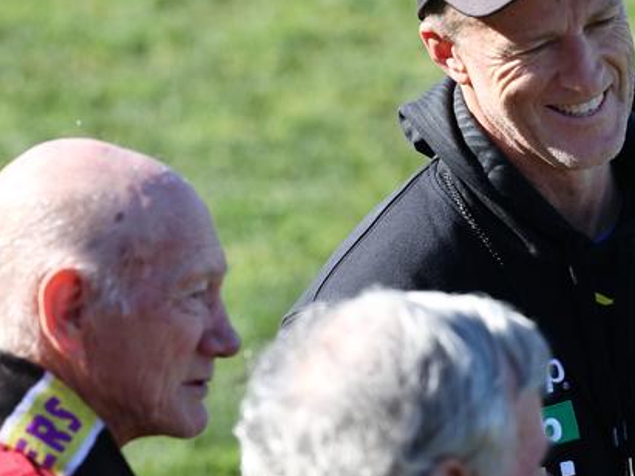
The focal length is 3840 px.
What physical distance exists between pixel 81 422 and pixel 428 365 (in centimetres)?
109

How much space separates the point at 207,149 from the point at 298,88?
4.67 ft

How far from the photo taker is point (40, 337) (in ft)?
19.5

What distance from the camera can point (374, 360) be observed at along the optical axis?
4941 mm

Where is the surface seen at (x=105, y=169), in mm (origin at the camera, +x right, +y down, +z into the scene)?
(-338, -110, 6130)

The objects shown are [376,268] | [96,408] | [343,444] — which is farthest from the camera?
[376,268]

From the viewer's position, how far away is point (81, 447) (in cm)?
583

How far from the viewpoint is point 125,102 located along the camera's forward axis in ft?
63.5

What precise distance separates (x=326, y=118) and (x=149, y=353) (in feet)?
43.0

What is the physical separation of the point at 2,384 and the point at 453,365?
3.68 feet

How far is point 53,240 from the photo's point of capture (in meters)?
5.93

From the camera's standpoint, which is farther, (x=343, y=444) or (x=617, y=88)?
(x=617, y=88)

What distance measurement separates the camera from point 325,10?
21205 millimetres

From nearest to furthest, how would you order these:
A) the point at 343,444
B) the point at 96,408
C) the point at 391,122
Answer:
the point at 343,444
the point at 96,408
the point at 391,122

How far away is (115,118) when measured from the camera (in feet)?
62.3

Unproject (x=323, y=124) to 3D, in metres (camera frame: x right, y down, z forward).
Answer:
(0.03, -0.56, 19.00)

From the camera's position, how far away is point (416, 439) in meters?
4.89

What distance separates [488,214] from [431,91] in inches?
19.7

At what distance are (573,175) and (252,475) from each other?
2.33 metres

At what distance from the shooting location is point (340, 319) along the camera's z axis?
514 cm

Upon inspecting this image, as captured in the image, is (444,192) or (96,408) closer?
(96,408)

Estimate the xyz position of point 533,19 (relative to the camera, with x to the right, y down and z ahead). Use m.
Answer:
(0.41, -0.41, 7.23)

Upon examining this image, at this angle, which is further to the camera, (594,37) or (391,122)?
(391,122)
